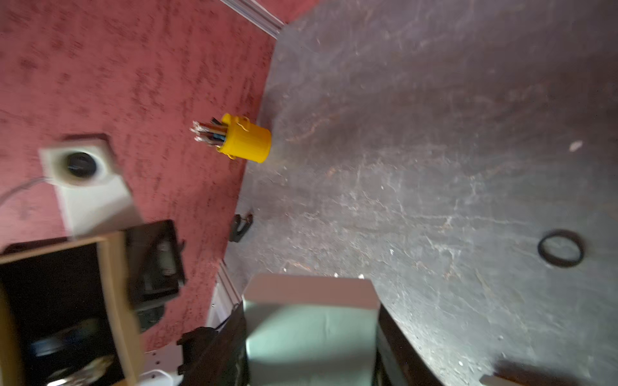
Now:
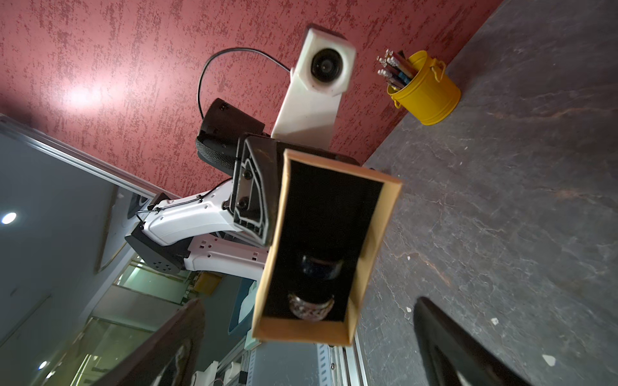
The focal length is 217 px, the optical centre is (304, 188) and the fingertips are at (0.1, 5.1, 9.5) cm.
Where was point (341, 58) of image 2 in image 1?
[90, 155]
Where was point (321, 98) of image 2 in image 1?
[99, 189]
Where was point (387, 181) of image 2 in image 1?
[98, 240]
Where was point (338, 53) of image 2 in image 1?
[83, 152]
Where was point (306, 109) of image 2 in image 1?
[92, 203]
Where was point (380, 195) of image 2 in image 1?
[97, 253]
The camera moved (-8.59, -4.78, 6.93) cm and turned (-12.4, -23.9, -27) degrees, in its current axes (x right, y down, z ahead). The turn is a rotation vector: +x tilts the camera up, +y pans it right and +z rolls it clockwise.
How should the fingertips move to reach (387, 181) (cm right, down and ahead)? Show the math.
In image 1: (98, 240)
Lens distortion: small
Without the rotation = (98, 240) rotated by (12.4, 23.9, 27) degrees = (232, 128)
Shift in x = 232 − 387 = -155 px
Pixels from centre = 232 − 304 = -72 px
Depth = (focal length × move right − pixels from centre × move ahead) / shift = (217 × (-8.59) − (-72) × 6.93) / (-155) = (-1864.03 − (-498.96)) / (-155) = -1365.07 / (-155) = 8.8 cm
Right of the camera = (x − centre x) × depth / focal length = (387 − 304) × 8.8 / 217 = 3.4 cm
Down from the camera = (y − centre y) × depth / focal length = (181 − 188) × 8.8 / 217 = -0.3 cm
Offset = (right, down, depth) − fingertips = (3.4, -0.3, 8.8) − (0.1, 5.1, 9.5) = (3.3, -5.4, -0.7) cm
Would closing now pinch that exact spot? no
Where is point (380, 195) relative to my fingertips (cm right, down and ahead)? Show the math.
In image 1: (97, 253)
Lens distortion: small
Without the rotation = (97, 253) rotated by (12.4, 23.9, 27) degrees = (229, 137)
Shift in x = 229 − 380 = -151 px
Pixels from centre = 229 − 304 = -75 px
Depth = (focal length × move right − pixels from centre × move ahead) / shift = (217 × (-8.59) − (-75) × 6.93) / (-151) = (-1864.03 − (-519.75)) / (-151) = -1344.28 / (-151) = 8.9 cm
Right of the camera = (x − centre x) × depth / focal length = (380 − 304) × 8.9 / 217 = 3.1 cm
Down from the camera = (y − centre y) × depth / focal length = (195 − 188) × 8.9 / 217 = 0.3 cm
Offset = (right, down, depth) − fingertips = (3.1, 0.3, 8.9) − (0.1, 5.1, 9.5) = (3.0, -4.8, -0.6) cm
Would closing now pinch that exact spot? no
